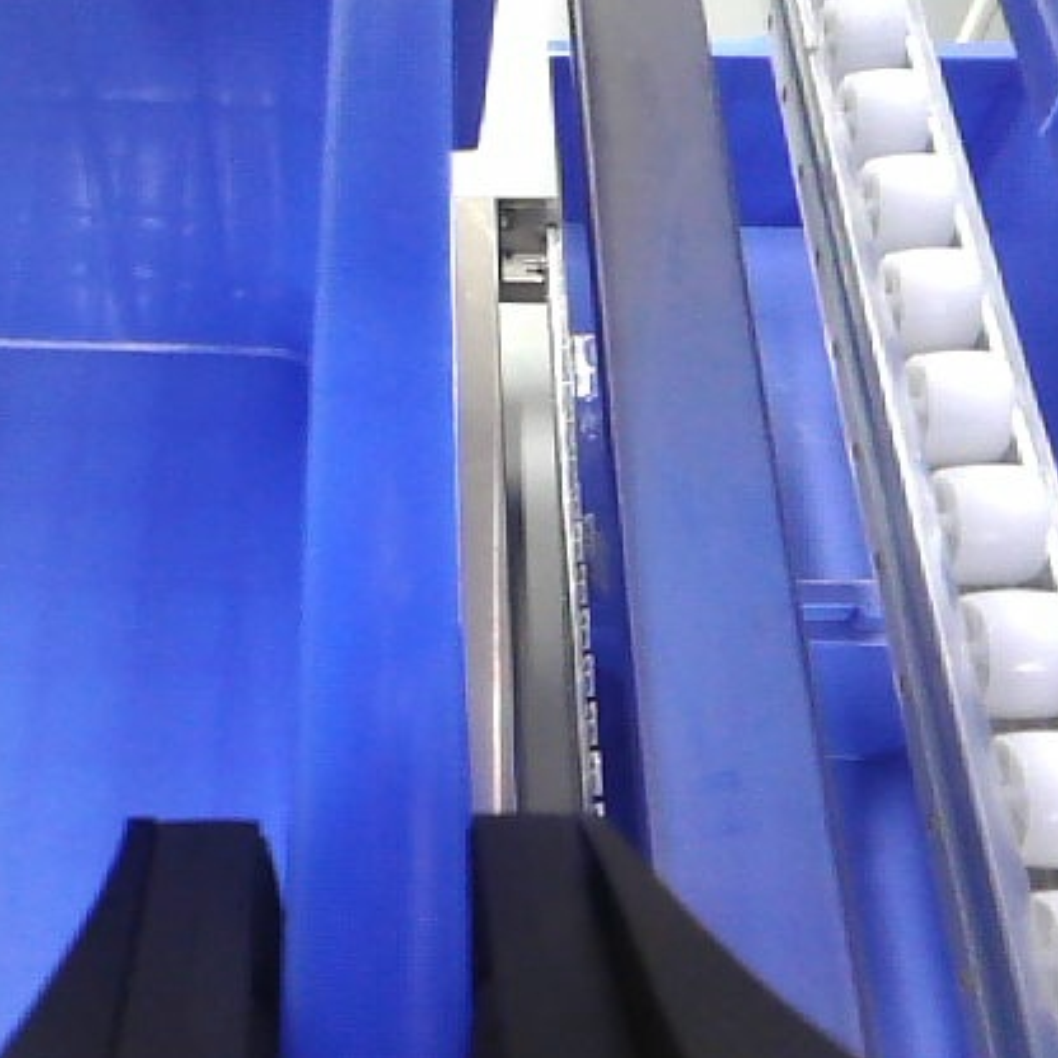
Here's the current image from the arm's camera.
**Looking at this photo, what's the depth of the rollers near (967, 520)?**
roughly 30.7 centimeters

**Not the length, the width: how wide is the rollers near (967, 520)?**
roughly 2.5 centimeters

